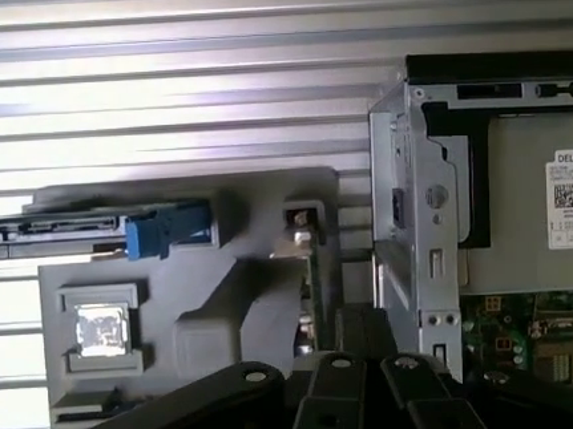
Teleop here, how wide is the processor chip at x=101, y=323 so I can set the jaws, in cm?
3.6 cm
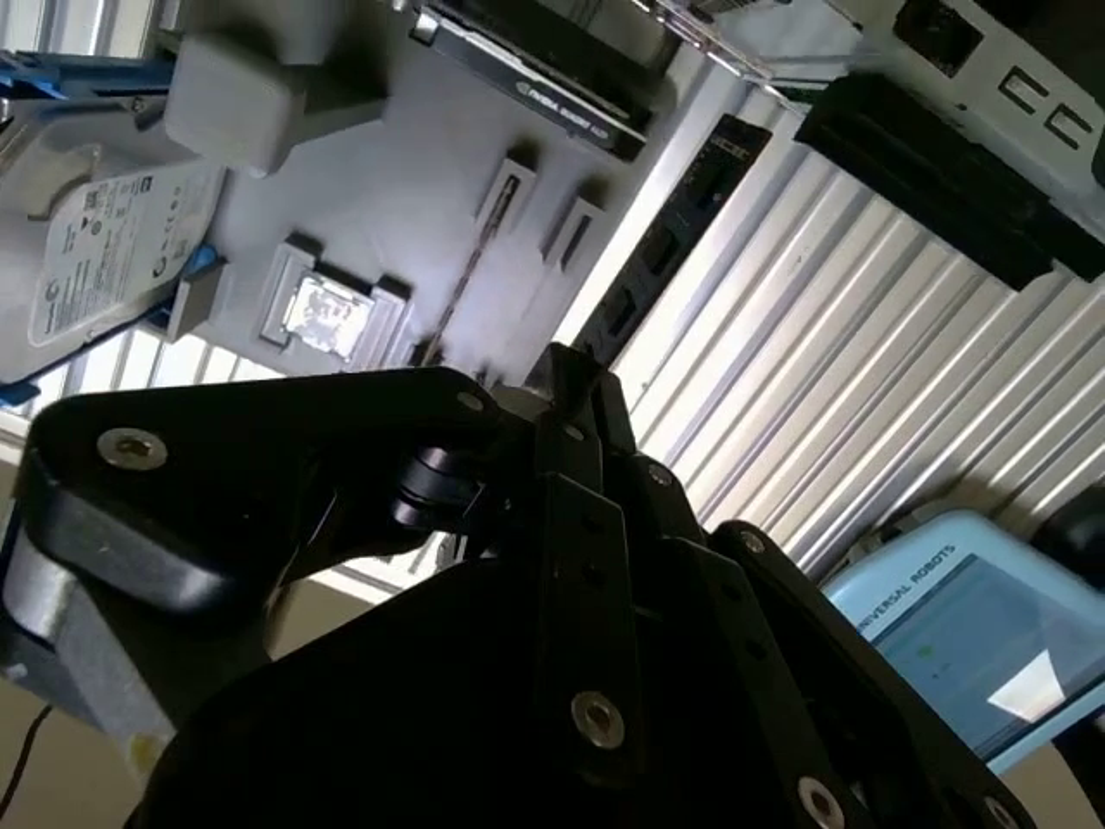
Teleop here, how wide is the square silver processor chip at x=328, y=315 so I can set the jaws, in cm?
3.7 cm
